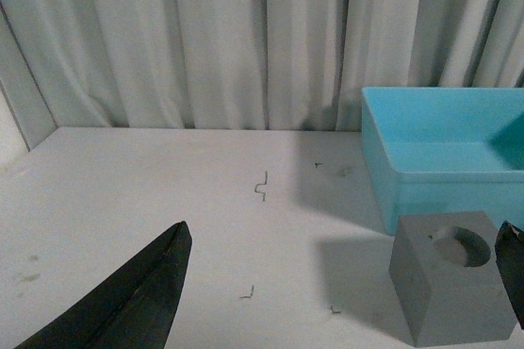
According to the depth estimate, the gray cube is 30.8 centimetres from the camera.
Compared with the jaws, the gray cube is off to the right.
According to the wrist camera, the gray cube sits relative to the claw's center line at 17.6 centimetres down.
